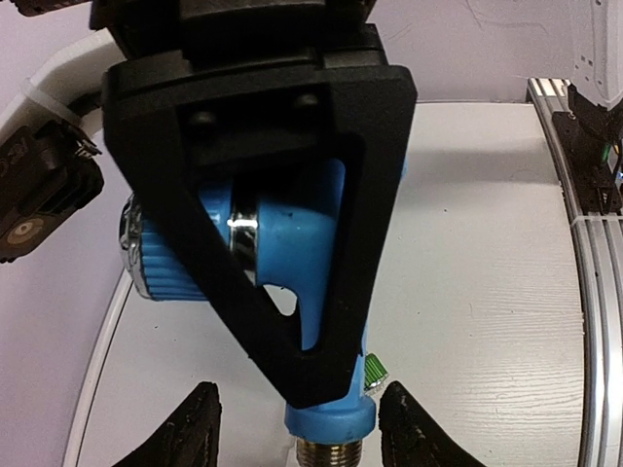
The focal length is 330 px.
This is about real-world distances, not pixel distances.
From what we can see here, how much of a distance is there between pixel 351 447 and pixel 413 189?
1.403 ft

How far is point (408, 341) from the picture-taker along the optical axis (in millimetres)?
357

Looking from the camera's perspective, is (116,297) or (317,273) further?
(116,297)

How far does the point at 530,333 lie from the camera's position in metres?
0.31

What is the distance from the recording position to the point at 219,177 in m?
0.07

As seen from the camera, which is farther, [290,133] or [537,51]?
[537,51]

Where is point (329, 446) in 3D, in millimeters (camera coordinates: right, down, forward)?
(8, 63, 81)

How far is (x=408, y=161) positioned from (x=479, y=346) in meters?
0.29

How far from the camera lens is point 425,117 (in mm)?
536

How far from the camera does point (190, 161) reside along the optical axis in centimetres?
6.3

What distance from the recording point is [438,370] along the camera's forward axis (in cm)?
32.6

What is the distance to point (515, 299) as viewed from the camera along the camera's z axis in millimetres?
333

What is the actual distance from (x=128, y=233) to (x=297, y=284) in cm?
4.3

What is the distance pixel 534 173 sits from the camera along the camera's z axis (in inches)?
15.99

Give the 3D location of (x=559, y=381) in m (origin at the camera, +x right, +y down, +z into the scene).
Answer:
(0.284, 0.171, 0.263)

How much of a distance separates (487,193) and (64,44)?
0.74 m

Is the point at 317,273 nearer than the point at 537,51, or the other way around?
the point at 317,273

